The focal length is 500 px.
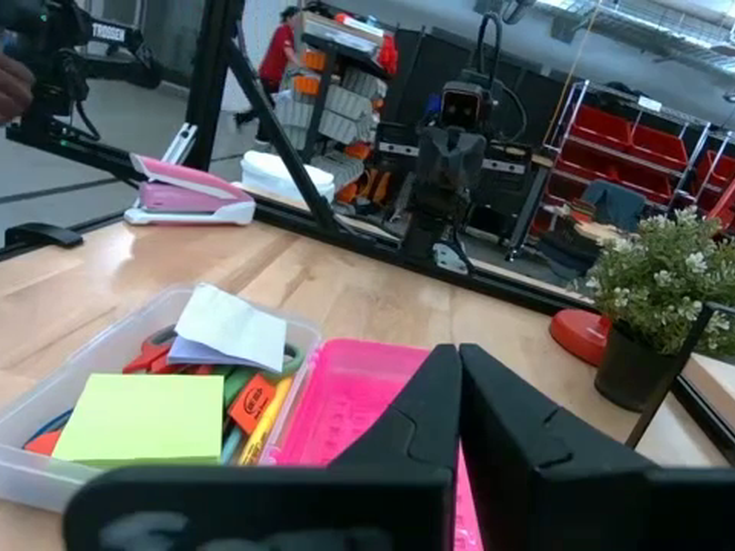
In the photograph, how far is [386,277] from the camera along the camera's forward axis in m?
0.693

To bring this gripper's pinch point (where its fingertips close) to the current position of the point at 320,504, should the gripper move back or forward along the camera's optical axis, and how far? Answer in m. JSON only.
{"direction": "back", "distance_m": 0.072}

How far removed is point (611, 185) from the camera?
323.5 cm

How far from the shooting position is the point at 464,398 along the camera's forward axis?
0.274 ft

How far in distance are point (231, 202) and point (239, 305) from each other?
32.0 centimetres

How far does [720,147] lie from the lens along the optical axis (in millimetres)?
3623

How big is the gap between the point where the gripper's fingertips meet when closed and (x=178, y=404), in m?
0.230

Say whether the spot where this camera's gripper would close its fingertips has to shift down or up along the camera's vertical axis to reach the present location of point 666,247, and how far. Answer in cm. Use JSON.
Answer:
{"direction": "up", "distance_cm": 4.7}

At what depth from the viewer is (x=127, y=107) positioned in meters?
3.280

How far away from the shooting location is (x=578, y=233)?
2604mm

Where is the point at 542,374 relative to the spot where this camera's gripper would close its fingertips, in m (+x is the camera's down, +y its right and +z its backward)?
(0.092, 0.179, -0.436)

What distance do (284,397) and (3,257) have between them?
298 mm

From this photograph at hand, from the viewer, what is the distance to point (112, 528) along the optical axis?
3.8cm

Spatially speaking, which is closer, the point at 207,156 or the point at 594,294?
the point at 594,294

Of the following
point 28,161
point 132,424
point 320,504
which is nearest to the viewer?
point 320,504

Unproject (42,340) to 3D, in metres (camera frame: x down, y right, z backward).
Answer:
(0.047, -0.231, -0.371)

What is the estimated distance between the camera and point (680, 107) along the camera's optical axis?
4046mm

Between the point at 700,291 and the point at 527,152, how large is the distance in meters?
0.233

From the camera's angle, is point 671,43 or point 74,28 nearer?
point 74,28

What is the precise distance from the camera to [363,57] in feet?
8.698

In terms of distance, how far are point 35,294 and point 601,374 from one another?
1.819ft

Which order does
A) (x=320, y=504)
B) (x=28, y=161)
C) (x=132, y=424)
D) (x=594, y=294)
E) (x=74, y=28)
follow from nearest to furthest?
1. (x=320, y=504)
2. (x=132, y=424)
3. (x=594, y=294)
4. (x=74, y=28)
5. (x=28, y=161)

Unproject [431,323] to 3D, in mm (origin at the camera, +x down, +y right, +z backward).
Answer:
(58, 77, -590)

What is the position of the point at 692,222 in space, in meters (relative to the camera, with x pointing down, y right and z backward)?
(-0.053, 0.328, -0.474)

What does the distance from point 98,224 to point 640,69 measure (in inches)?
185.58

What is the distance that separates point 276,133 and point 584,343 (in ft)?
1.676
